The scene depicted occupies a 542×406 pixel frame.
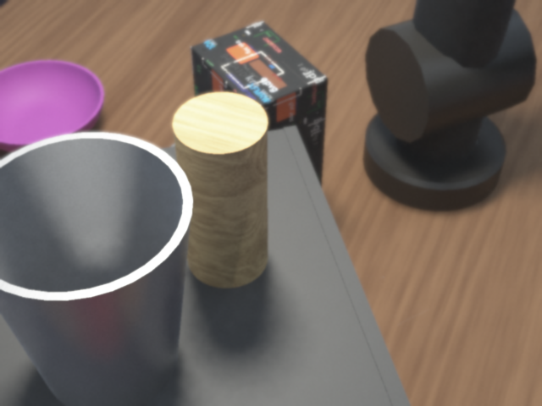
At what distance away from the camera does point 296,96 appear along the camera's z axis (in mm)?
610

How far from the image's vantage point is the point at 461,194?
0.73 metres

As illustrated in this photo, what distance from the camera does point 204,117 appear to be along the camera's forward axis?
1.150 feet

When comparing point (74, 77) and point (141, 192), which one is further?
point (74, 77)

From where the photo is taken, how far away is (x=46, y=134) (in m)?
0.82

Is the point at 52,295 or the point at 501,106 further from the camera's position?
the point at 501,106

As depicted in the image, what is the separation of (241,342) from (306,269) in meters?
0.05

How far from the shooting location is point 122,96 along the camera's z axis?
86.5 centimetres

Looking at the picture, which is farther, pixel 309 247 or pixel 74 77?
pixel 74 77

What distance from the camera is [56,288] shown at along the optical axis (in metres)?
0.36

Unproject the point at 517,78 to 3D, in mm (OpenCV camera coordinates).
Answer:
(201, -102, 687)

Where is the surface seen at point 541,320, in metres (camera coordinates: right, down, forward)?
(0.214, 0.093, 0.667)

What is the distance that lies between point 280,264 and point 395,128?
34.3 centimetres

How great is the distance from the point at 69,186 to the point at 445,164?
0.47 meters

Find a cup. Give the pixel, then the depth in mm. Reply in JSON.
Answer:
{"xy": [89, 241], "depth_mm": 360}

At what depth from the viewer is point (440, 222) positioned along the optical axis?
2.434ft

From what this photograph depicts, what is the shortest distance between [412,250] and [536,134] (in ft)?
0.68

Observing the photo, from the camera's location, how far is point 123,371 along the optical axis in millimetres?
322
